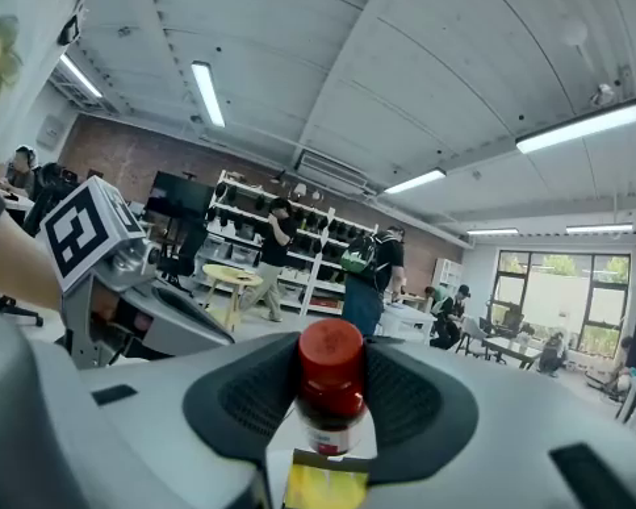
From the viewpoint of this photo, the point at (413,149) is 7.7 ft away.
Looking at the point at (485,246) and the point at (221,180), the camera sits closer to the point at (221,180).
The real-world distance between the point at (485,246) and the point at (221,180) is approximately 21.0 ft.
The point at (476,195) has a depth from the camera of 9.3 ft.
From the lens, the point at (457,193) is about 10.0 ft away.
The photo places the point at (482,207) at a depth of 10.2 ft.
Measured from the camera, the point at (288,297) is 11.6 ft away.
Going straight from the point at (288,297) to the point at (482,207) covers 13.7 ft.
